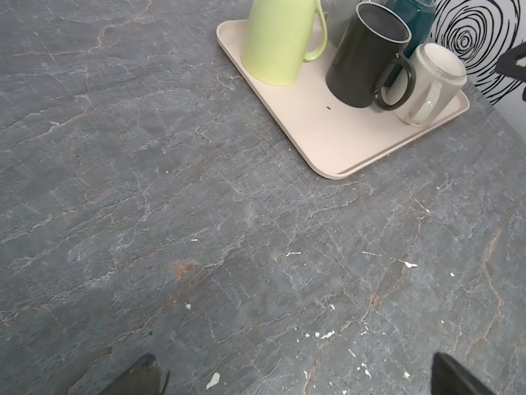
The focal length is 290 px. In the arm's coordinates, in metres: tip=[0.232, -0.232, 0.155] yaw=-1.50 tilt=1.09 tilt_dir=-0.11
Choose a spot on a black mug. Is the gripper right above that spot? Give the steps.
Black mug: pixel (376, 37)
Where the gripper would land: (229, 387)
Offset right in the picture ≈ 0.118 m
Offset up in the picture ≈ 0.332 m
Picture right, in the arm's axes = (cos(yaw), sin(yaw)) = (cos(-1.50), sin(-1.50)) = (0.071, -0.997)
Picture up, in the arm's axes = (-sin(yaw), cos(yaw)) = (0.997, 0.071)
Move = offset right × picture right + offset up × picture up = 0.118 × (0.071, -0.997) + 0.332 × (0.997, 0.071) = (0.339, -0.094) m
Goal = tip + move = (0.232, -0.232) + (0.339, -0.094) = (0.571, -0.326) m
Length of the move = √(0.339² + (-0.094)²) = 0.352 m
Lined up (within 0.02 m)? 0.352 ≥ 0.02, so no
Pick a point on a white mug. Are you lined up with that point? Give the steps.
White mug: pixel (440, 68)
Where the gripper would land: (229, 387)
Offset right in the picture ≈ 0.224 m
Offset up in the picture ≈ 0.341 m
Picture right, in the arm's axes = (cos(yaw), sin(yaw)) = (cos(-1.50), sin(-1.50)) = (0.071, -0.997)
Picture up, in the arm's axes = (-sin(yaw), cos(yaw)) = (0.997, 0.071)
Move = offset right × picture right + offset up × picture up = 0.224 × (0.071, -0.997) + 0.341 × (0.997, 0.071) = (0.356, -0.199) m
Goal = tip + move = (0.232, -0.232) + (0.356, -0.199) = (0.588, -0.431) m
Length of the move = √(0.356² + (-0.199)²) = 0.408 m
Lined up (within 0.02 m)? 0.408 ≥ 0.02, so no
